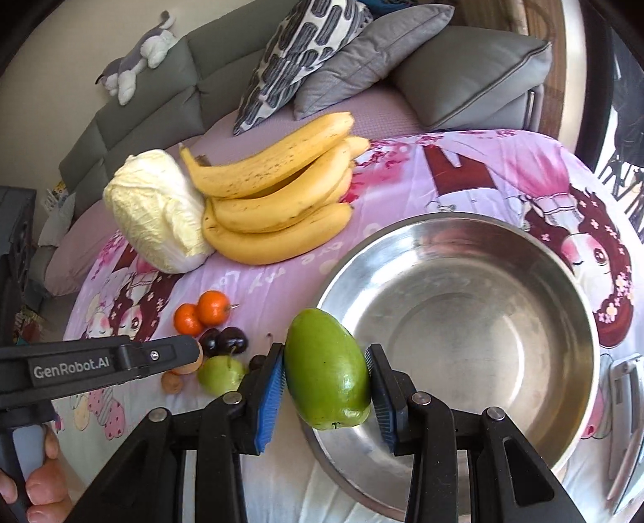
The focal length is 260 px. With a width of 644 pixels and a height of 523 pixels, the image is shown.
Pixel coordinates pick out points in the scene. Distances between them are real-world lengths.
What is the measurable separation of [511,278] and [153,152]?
36.9 centimetres

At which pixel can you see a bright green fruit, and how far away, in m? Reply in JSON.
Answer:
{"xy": [325, 378], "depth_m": 0.091}

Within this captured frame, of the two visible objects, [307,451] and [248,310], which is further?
[248,310]

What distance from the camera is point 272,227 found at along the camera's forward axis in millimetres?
251

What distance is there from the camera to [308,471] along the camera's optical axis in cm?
14.3

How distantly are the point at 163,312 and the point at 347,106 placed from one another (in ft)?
1.639

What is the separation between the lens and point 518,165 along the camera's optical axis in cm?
25.1

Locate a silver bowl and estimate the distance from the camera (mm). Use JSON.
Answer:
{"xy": [465, 239], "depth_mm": 200}

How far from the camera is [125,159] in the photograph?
1.022 metres

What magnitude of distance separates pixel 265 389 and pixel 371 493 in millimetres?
110

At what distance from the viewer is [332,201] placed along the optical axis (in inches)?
11.04

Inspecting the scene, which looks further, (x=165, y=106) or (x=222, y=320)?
(x=165, y=106)

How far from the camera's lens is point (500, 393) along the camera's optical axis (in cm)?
13.6

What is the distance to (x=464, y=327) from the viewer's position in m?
0.176

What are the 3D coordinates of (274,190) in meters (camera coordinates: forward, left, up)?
(0.263, 0.051, 0.076)

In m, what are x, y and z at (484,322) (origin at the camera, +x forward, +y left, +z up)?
(0.172, -0.131, -0.046)

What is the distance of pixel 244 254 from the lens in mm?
271

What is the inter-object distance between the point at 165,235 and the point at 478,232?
12.06 inches

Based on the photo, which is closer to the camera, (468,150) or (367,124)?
(468,150)
